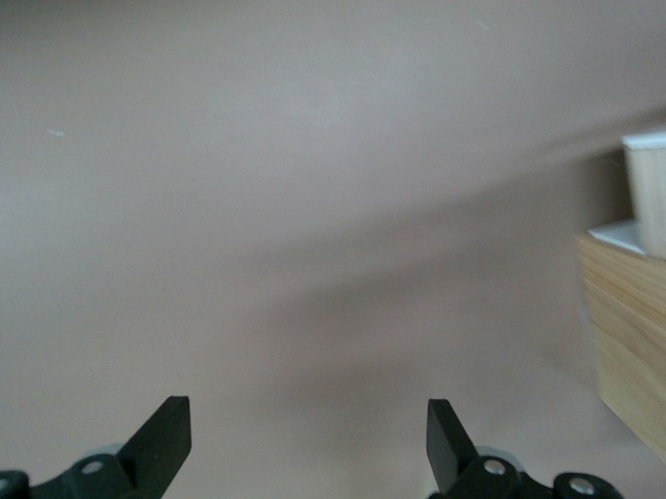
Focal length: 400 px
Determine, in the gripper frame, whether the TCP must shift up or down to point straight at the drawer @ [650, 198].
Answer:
up
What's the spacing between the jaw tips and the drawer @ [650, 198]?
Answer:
17.2 inches
